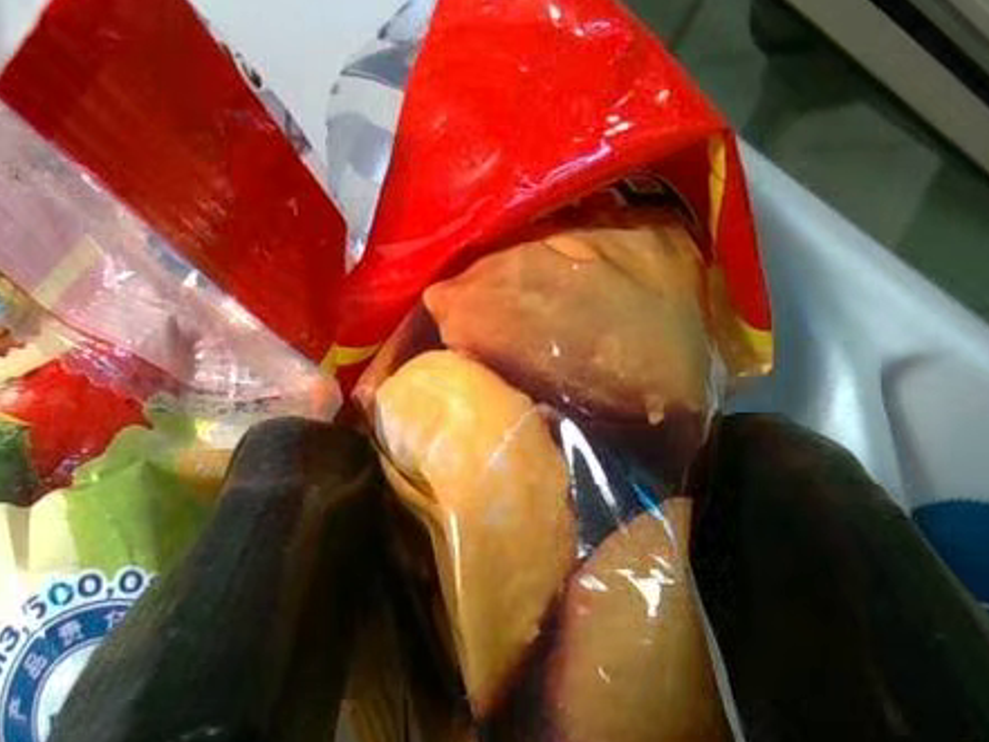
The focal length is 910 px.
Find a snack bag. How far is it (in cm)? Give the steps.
Pixel: (555, 285)
Opposite edges: (353, 395), (704, 423)
Size in pixels = sqrt((704 - 353)^2 + (423 - 395)^2) = 352 px
Real size: about 3.2 cm
Depth = focal length * real size / size in pixels = 910 * 3.2 / 352 = 8.3 cm
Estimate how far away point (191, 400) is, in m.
0.109
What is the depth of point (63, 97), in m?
0.076
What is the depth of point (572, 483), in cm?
7.4
